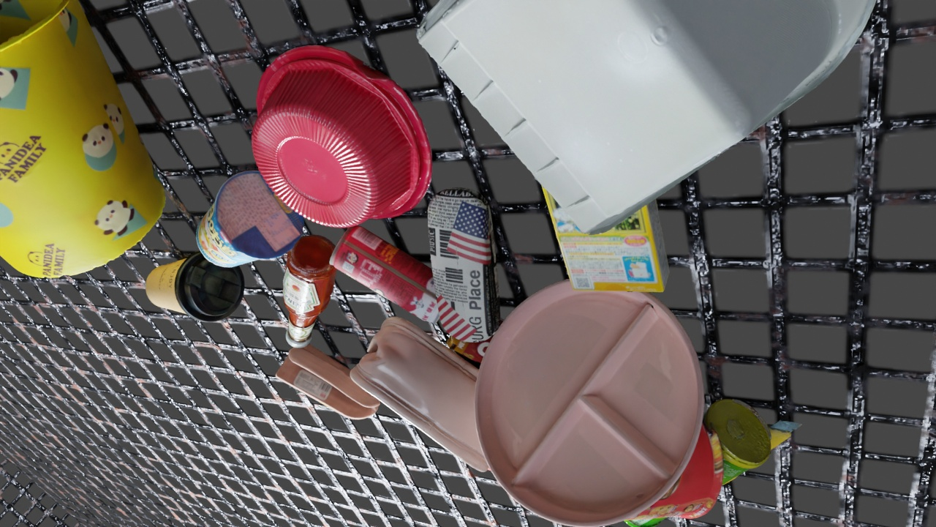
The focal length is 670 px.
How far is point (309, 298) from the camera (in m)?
0.793
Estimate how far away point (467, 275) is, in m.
0.644
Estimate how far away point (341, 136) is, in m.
0.608
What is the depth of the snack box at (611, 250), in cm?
58.6
